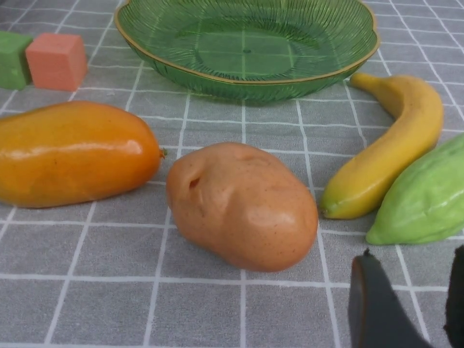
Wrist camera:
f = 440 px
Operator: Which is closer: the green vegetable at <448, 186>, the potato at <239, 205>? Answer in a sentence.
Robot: Of the green vegetable at <448, 186> and the potato at <239, 205>, the camera is closer to the potato.
